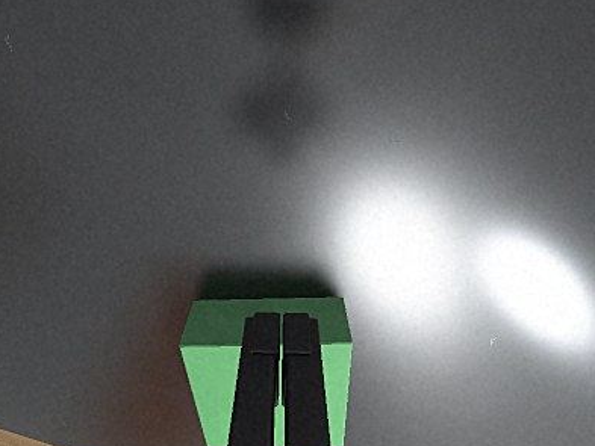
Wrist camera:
What is the true 3D distance from the box near (221,351) to the surface at (356,103)? Answer in inches. Number only.
6
I'm trying to tell which is farther from the camera, the surface at (306,58) or the box near (221,351).
box near (221,351)
How far away from the viewer does the surface at (356,103) sit? Answer in inches. Number only.
6
